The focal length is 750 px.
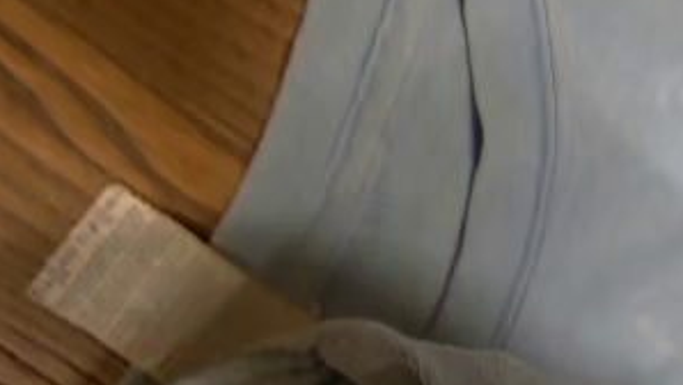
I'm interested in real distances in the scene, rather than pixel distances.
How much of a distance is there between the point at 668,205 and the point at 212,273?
0.333 ft

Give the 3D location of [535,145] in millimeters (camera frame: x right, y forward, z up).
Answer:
(42, 158, 10)

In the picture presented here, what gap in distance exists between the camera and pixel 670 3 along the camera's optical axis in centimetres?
15.8

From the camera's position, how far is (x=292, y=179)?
0.507 feet

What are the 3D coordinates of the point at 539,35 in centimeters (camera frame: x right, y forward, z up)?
(4.3, 15.5, 3.4)

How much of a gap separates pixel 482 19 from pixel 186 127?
6.4 centimetres

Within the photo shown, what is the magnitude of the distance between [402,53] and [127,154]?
5.7 cm

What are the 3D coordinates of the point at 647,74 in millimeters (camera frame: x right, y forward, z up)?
(69, 159, 27)

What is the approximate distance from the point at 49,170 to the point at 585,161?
108 millimetres

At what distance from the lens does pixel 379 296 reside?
16.0cm

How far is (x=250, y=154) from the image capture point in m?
0.153

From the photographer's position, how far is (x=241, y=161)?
0.153 m

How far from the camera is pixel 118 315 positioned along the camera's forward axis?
155 millimetres

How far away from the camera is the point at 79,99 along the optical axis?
0.489 ft

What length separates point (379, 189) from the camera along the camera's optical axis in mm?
157

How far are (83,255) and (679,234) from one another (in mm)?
128

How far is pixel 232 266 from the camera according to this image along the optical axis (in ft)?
0.510

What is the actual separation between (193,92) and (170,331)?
0.155ft
